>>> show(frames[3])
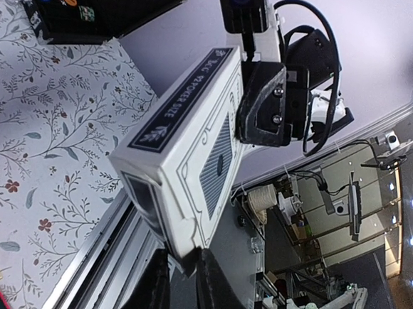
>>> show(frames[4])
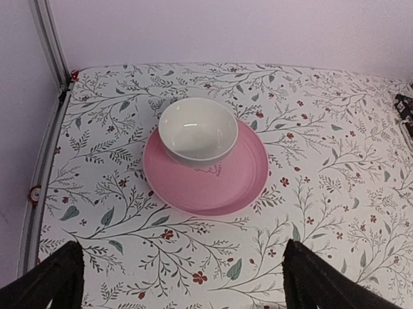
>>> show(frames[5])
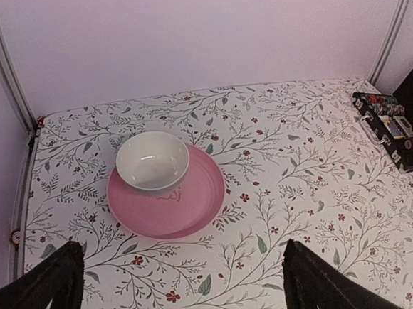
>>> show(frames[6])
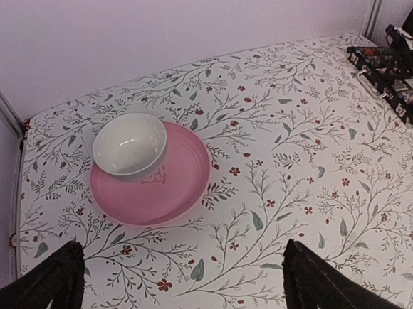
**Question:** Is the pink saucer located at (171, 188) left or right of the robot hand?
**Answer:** Left.

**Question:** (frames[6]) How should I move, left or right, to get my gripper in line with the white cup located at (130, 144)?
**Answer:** Left.

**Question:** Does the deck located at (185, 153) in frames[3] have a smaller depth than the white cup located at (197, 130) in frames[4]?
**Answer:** Yes.

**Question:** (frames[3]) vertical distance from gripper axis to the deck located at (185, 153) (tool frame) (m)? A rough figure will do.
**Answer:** 0.05 m up.

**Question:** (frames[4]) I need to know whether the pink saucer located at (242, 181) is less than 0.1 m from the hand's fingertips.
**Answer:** No.

